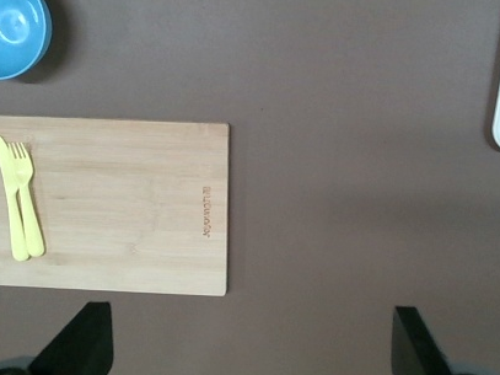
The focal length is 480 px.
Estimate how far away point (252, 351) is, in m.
0.683
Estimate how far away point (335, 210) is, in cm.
64.5
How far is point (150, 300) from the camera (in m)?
0.670
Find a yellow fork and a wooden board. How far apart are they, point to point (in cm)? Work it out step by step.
Yellow fork: at (23, 166), depth ≈ 62.2 cm
Wooden board: at (129, 193), depth ≈ 63.1 cm
Gap across the image ≈ 14.2 cm
Depth gap = 63.1 − 62.2 = 0.9 cm
Straight-line distance = √(gap across the image² + depth gap²) = √(14.2² + 0.9²) = 14.2 cm
